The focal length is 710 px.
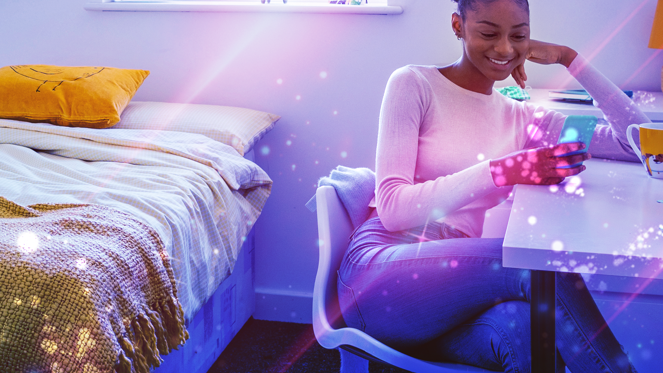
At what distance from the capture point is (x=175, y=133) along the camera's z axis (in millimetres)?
2444

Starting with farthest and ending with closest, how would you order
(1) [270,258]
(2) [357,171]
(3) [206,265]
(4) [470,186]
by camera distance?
(1) [270,258]
(3) [206,265]
(2) [357,171]
(4) [470,186]

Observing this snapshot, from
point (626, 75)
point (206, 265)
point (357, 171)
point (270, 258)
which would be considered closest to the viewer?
point (357, 171)

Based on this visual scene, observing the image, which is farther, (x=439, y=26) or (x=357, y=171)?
(x=439, y=26)

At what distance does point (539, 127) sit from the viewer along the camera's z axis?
168 cm

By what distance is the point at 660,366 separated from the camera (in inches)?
75.7

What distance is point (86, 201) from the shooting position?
1.78 metres

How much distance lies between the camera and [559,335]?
3.73ft

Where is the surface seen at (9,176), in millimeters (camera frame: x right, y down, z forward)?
(-852, -28, 2006)

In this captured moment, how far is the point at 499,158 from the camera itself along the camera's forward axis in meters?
1.35

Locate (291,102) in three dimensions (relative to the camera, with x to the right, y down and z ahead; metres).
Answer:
(-0.15, -0.33, 2.77)

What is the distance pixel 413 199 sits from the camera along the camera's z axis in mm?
1403

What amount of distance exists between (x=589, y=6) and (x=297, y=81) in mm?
1115

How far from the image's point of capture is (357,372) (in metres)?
1.43

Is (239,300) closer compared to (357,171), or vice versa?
(357,171)

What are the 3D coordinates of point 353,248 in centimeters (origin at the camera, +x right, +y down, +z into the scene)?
(5, 13, 146)

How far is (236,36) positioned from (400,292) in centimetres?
174

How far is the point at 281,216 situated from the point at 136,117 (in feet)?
2.17

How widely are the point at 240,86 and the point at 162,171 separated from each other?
857 millimetres

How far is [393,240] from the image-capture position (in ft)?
4.88

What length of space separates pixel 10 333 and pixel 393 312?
67 centimetres

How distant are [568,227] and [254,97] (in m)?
1.97

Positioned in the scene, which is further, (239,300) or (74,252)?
(239,300)
